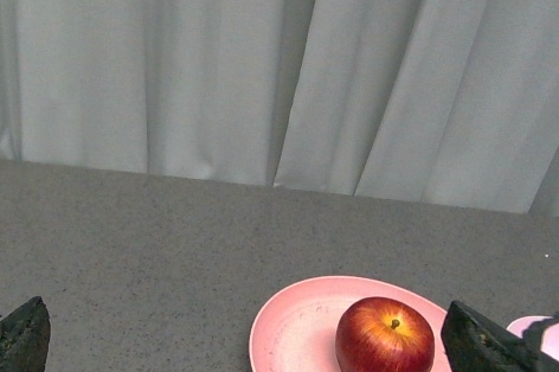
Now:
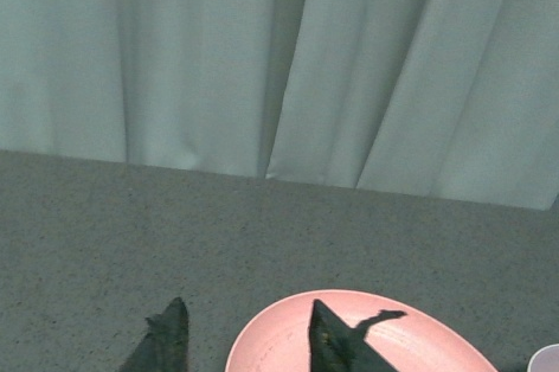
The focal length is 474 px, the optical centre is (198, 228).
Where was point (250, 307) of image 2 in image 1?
[266, 293]
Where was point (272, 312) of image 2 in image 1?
[286, 294]
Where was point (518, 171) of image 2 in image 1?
[498, 178]
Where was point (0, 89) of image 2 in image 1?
[36, 107]
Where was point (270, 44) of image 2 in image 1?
[278, 67]
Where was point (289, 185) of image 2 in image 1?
[295, 192]
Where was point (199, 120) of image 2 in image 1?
[214, 134]
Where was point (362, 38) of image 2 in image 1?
[358, 62]
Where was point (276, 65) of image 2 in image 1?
[283, 86]
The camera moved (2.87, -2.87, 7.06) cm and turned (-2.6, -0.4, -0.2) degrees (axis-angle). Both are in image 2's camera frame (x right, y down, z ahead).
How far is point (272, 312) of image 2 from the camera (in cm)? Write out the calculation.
In image 1: (286, 294)
Lens distortion: small
Corrected for the turn = (286, 294) rotated by (2.6, 0.4, 0.2) degrees = (289, 273)
Shift in y = 273 - 312 = -39 px
Pixels from centre = 273 - 228 = 45 px
Depth = (focal length * move down - pixels from centre * move ahead) / shift = (474 * (-2.87) - 45 * 7.06) / (-39) = (-1360.38 - 317.7) / (-39) = -1678.08 / (-39) = 43.0 cm
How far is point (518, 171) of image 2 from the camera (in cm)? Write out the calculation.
In image 1: (498, 178)
Lens distortion: small
Corrected for the turn = (498, 178) rotated by (2.6, 0.4, 0.2) degrees = (505, 157)
Shift in y = 157 - 171 = -14 px
Pixels from centre = 157 - 228 = -71 px
Depth = (focal length * move down - pixels from centre * move ahead) / shift = (474 * (-2.87) - (-71) * 7.06) / (-14) = (-1360.38 - (-501.26)) / (-14) = -859.12 / (-14) = 61.4 cm
